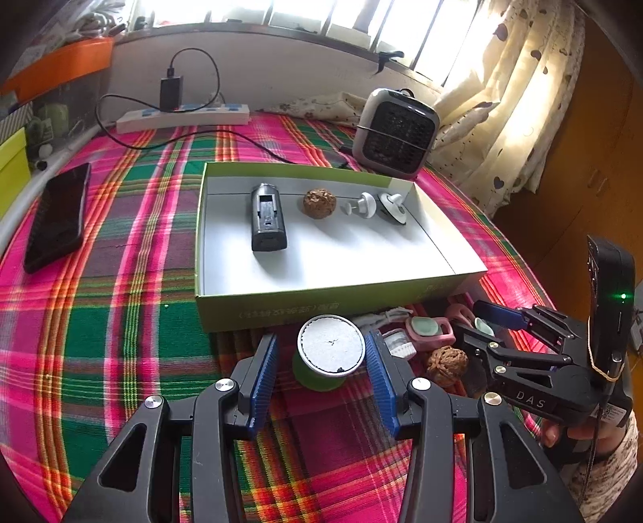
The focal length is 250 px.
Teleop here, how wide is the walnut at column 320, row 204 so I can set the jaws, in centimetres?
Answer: About 3 cm.
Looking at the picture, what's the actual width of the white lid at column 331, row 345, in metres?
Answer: About 0.03 m.
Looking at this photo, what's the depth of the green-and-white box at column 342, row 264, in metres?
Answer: About 0.20 m.
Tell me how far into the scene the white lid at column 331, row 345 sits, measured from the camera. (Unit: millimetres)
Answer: About 103 mm.
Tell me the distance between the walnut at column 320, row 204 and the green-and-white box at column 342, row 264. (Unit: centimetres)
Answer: About 6 cm.
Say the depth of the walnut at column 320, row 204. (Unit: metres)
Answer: About 0.21 m.
